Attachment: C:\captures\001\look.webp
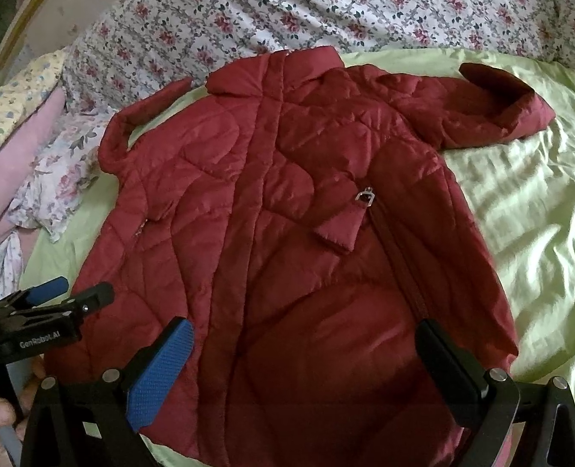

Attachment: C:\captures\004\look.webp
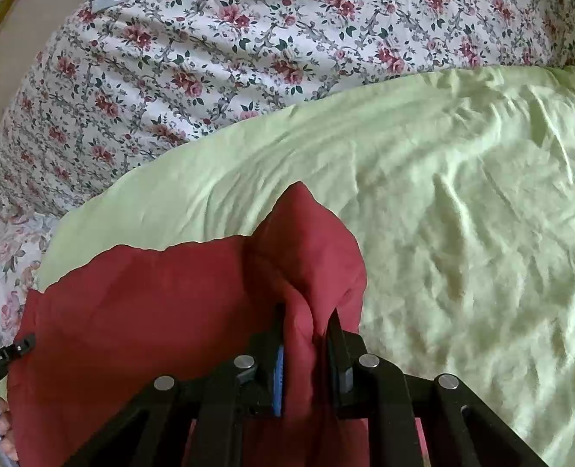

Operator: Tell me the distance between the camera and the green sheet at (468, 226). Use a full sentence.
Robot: The distance between the lens and the green sheet at (468, 226) is 171 mm.
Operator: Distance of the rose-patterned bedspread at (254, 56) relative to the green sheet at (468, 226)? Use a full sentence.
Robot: Going straight from the green sheet at (468, 226) to the rose-patterned bedspread at (254, 56) covers 324 mm.
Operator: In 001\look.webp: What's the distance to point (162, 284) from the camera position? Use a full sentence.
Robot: Point (162, 284) has a depth from the camera of 265 mm.
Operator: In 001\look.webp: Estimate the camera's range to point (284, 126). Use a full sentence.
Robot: Point (284, 126) has a depth from the camera of 369 mm.
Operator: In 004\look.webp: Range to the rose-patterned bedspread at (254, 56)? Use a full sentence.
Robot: Seen from the camera, the rose-patterned bedspread at (254, 56) lies at a depth of 297 mm.
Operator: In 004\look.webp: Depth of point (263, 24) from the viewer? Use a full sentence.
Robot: From where the picture was taken, point (263, 24) is about 273 mm away.
